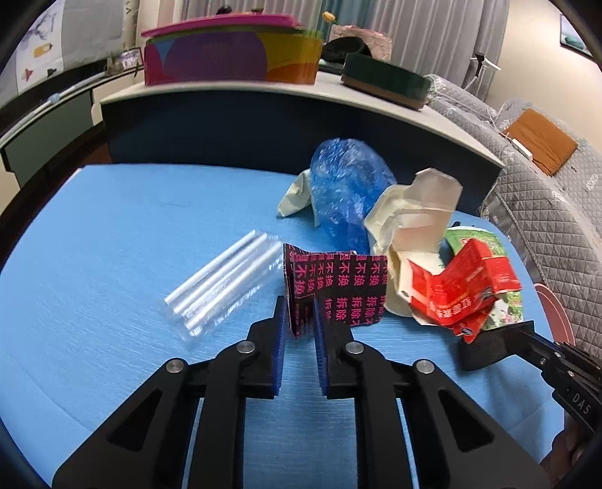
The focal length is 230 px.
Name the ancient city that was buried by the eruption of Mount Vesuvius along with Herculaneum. The city was Pompeii.
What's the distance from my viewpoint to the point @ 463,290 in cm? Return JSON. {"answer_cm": 14.5}
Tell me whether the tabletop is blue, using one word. Yes
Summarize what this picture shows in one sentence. A black two-fingered gripper reaches toward a blue table holding crumpled wrappers, plastic bags and a black packet with pink characters.
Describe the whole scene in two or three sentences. A blue table is scattered with crumpled packaging, including a blue plastic bag, a red wrapper and a clear packet of white sticks, with black gripper jaws in the foreground. Behind it, a colorful container and a dark green box sit on a raised white surface. A grey quilted sofa with a brown cushion is on the right, and grey curtains hang at the back.
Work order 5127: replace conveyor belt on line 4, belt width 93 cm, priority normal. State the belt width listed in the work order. The belt width listed is 93 cm.
